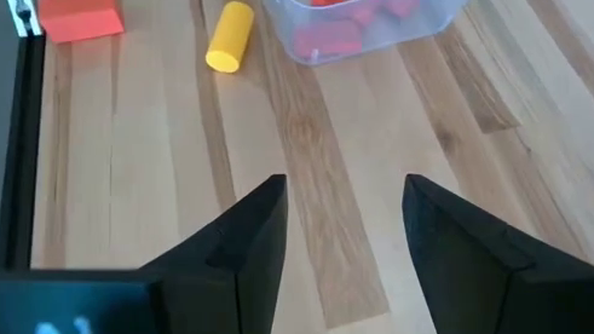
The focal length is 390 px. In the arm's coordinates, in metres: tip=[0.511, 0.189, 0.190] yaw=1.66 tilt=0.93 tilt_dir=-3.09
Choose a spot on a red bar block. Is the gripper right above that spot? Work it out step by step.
Red bar block: pixel (326, 39)
Going straight down, the gripper lands at: (311, 300)
Error right in the image: about 0.011 m
Error up in the image: about 0.198 m
Image right, in the arm's axes = (cos(yaw), sin(yaw)) = (cos(1.66), sin(1.66)) = (-0.089, 0.996)
Image up, in the arm's axes = (-sin(yaw), cos(yaw)) = (-0.996, -0.089)
Move = error right * image right + error up * image up = 0.011 * (-0.089, 0.996) + 0.198 * (-0.996, -0.089) = (-0.198, -0.007) m
Goal = tip + move = (0.511, 0.189) + (-0.198, -0.007) = (0.313, 0.182) m
Length of the move = sqrt((-0.198)^2 + (-0.007)^2) = 0.198 m
Lined up (within 0.02 m)? 0.198 >= 0.02, so no
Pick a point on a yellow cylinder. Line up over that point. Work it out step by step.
Yellow cylinder: pixel (235, 22)
Going straight down, the gripper lands at: (311, 300)
Error right in the image: about -0.069 m
Error up in the image: about 0.223 m
Image right, in the arm's axes = (cos(yaw), sin(yaw)) = (cos(1.66), sin(1.66)) = (-0.089, 0.996)
Image up, in the arm's axes = (-sin(yaw), cos(yaw)) = (-0.996, -0.089)
Move = error right * image right + error up * image up = -0.069 * (-0.089, 0.996) + 0.223 * (-0.996, -0.089) = (-0.216, -0.089) m
Goal = tip + move = (0.511, 0.189) + (-0.216, -0.089) = (0.295, 0.100) m
Length of the move = sqrt((-0.216)^2 + (-0.089)^2) = 0.234 m
Lined up before the move (within 0.02 m)? 0.234 >= 0.02, so no
